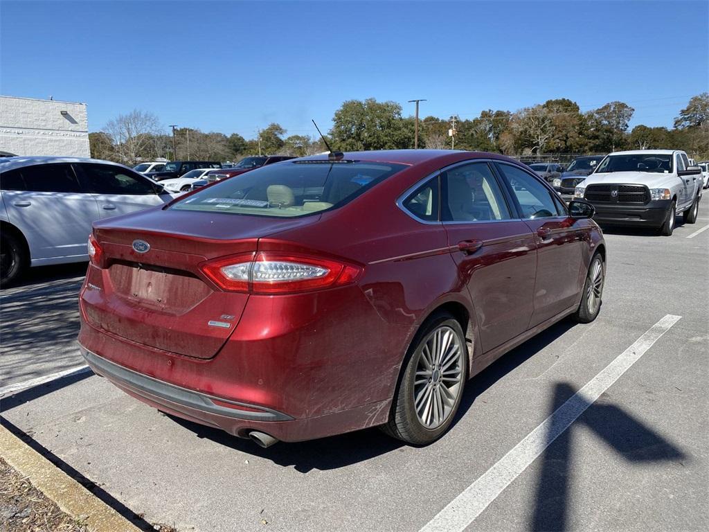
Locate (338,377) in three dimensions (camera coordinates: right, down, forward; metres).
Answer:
(-0.08, 0.52, 2.60)

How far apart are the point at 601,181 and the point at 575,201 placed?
8.38 metres

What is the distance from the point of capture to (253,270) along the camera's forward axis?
2453 mm

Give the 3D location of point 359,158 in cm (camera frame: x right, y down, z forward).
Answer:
(3, -74, 385)

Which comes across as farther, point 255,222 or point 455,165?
point 455,165

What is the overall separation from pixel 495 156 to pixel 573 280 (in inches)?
59.0

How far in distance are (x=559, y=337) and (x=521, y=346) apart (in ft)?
1.55

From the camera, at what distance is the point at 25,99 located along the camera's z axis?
38875mm

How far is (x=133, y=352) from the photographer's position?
2.85m

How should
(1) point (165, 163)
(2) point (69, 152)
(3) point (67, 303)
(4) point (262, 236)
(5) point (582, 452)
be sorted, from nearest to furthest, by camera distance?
(4) point (262, 236) < (5) point (582, 452) < (3) point (67, 303) < (1) point (165, 163) < (2) point (69, 152)

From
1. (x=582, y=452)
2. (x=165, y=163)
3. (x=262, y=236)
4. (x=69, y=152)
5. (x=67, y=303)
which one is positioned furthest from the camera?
(x=69, y=152)

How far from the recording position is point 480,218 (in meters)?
3.74

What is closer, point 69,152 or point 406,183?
point 406,183

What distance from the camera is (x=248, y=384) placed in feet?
8.06

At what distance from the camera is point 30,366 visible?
4430 mm

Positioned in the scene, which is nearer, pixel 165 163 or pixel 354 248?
pixel 354 248

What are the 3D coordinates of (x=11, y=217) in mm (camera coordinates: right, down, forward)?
(-4387, -624, 7168)

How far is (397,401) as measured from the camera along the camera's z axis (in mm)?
2979

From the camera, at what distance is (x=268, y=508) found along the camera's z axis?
2668 millimetres

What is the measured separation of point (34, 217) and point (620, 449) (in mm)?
7300

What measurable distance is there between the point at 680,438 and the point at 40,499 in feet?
11.5

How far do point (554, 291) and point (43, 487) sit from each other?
376 centimetres

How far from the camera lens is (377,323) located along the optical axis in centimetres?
271
